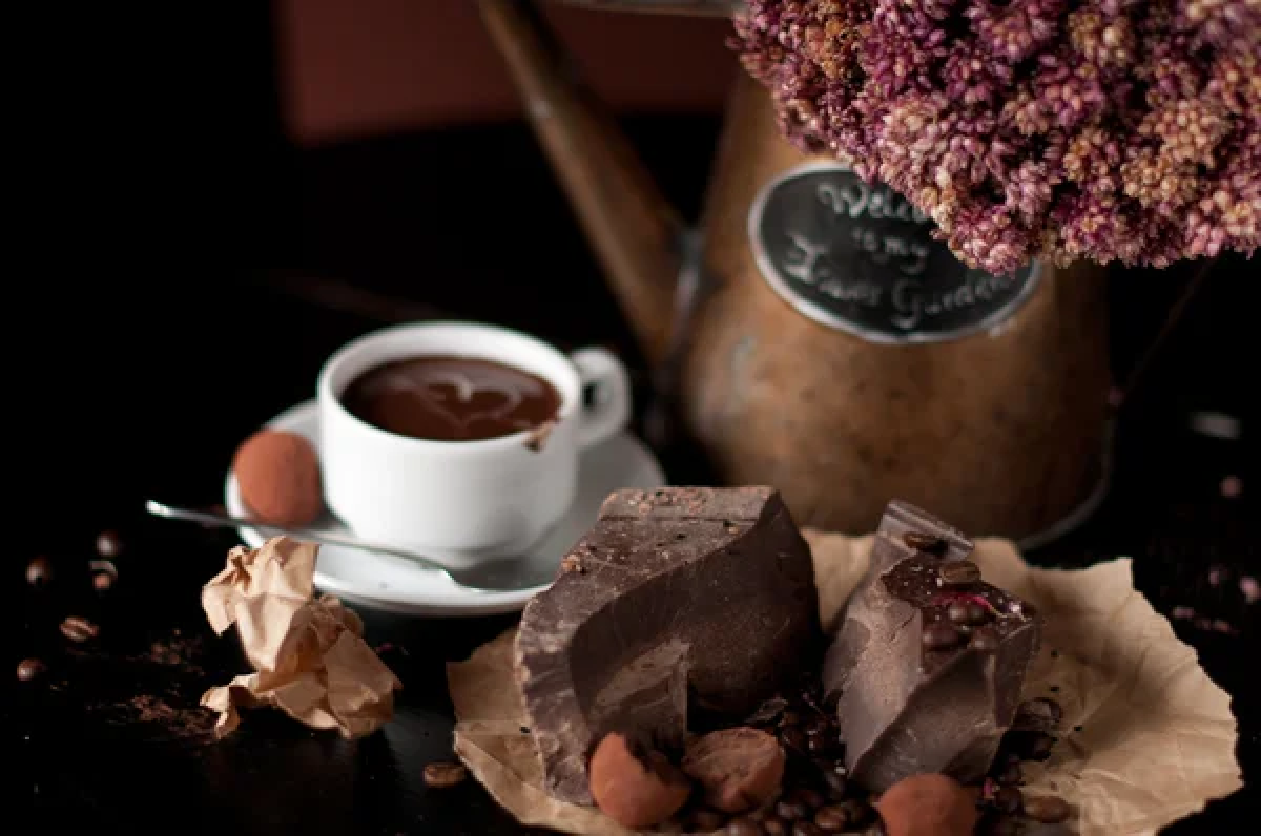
Prompt: Hey, how wide's the crumpled brown paper at pixel [295, 645] in cm? No need to be exact.
Response: around 4 centimetres

Prompt: How wide is the white ceramic cup, so I know how far to open the claw in cm? No need to be exact.
Response: around 7 centimetres

